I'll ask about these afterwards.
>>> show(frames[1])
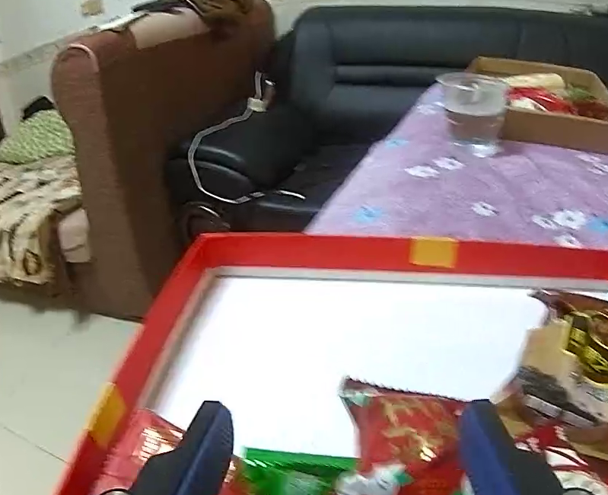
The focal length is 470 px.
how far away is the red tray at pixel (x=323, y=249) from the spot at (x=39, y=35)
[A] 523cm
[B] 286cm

[B] 286cm

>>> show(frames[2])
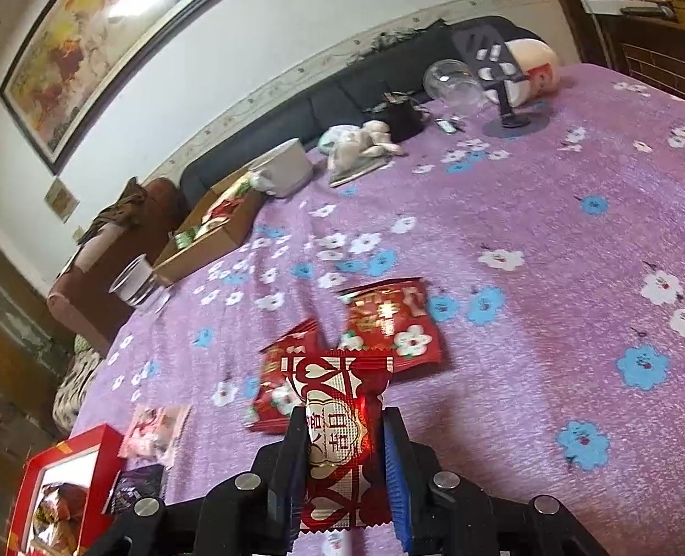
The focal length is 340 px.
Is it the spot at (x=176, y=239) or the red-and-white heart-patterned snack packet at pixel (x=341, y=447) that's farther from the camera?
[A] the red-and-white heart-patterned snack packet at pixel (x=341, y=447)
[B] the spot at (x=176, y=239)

[B] the spot at (x=176, y=239)

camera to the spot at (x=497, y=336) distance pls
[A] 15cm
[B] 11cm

[A] 15cm

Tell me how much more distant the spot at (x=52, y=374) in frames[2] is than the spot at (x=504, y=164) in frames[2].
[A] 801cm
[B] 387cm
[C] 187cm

[C] 187cm

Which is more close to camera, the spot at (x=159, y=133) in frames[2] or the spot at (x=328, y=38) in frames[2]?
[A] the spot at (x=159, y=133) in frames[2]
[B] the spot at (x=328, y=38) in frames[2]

[B] the spot at (x=328, y=38) in frames[2]

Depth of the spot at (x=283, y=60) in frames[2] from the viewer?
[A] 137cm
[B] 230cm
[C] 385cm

[A] 137cm

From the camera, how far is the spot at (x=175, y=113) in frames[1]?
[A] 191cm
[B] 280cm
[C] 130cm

[C] 130cm

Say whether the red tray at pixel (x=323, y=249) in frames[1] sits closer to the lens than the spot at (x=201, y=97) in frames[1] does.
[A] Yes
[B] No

[A] Yes

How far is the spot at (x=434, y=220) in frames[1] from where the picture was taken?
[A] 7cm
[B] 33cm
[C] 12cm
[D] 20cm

[B] 33cm

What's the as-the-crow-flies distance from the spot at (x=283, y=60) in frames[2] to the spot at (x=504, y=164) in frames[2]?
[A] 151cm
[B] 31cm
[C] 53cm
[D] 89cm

[A] 151cm

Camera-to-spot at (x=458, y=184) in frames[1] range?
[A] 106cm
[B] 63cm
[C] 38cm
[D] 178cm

[C] 38cm

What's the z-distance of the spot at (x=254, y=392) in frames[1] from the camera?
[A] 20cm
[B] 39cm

[A] 20cm

